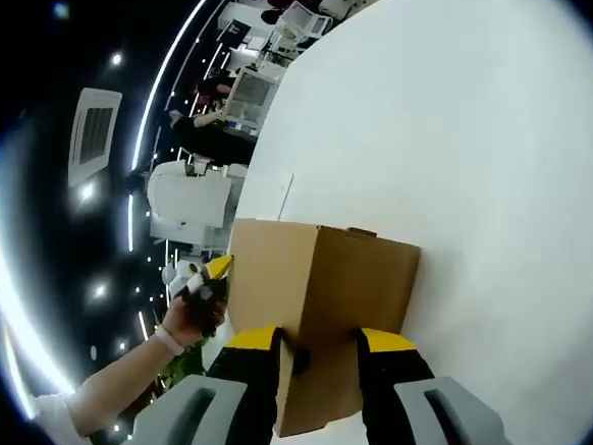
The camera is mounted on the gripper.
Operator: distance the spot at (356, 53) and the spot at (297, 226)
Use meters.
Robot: Approx. 0.351 m.
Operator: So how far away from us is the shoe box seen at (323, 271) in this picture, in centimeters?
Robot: Approx. 9.9 cm.
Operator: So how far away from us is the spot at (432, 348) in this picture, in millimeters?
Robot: Approx. 108 mm.
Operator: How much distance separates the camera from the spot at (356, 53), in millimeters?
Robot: Approx. 276 mm.
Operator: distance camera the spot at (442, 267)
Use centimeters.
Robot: Approx. 12.0 cm.
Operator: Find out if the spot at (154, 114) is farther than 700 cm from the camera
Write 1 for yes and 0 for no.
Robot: 0
